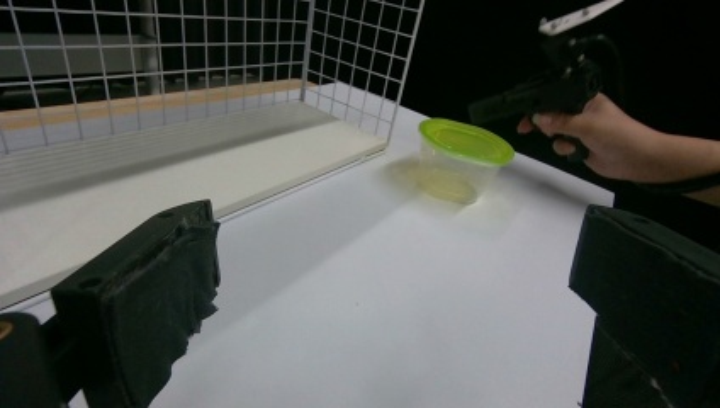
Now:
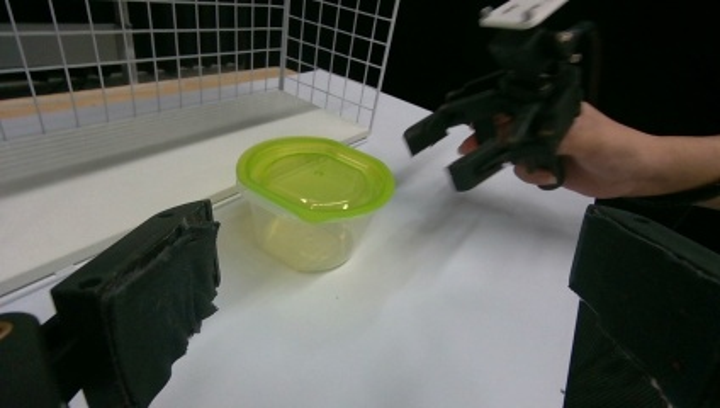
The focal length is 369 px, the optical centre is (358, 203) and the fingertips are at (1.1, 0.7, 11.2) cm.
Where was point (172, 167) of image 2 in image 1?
[199, 174]
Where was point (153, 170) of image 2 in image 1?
[181, 177]
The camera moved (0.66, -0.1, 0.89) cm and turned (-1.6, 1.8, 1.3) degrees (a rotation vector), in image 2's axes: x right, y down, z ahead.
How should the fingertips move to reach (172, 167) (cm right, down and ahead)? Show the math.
In image 1: (199, 174)
Lens distortion: small, but the point shifts too little to triangulate reliably
Depth ~ 30.4 cm
Right of the camera = (x - centre x) * depth / focal length = (172 - 358) * 30.4 / 369 = -15.3 cm
Down from the camera = (y - centre y) * depth / focal length = (167 - 203) * 30.4 / 369 = -3.0 cm
Offset = (right, down, depth) - fingertips = (-15.3, -3.0, 30.4) - (1.1, 0.7, 11.2) = (-16.4, -3.7, 19.2) cm
Between the fingers? no
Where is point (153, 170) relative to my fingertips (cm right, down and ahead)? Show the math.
In image 1: (181, 177)
Lens distortion: small, but the point shifts too little to triangulate reliably
Depth ~ 29.5 cm
Right of the camera = (x - centre x) * depth / focal length = (153 - 358) * 29.5 / 369 = -16.4 cm
Down from the camera = (y - centre y) * depth / focal length = (170 - 203) * 29.5 / 369 = -2.6 cm
Offset = (right, down, depth) - fingertips = (-16.4, -2.6, 29.5) - (1.1, 0.7, 11.2) = (-17.5, -3.3, 18.3) cm
Between the fingers? no
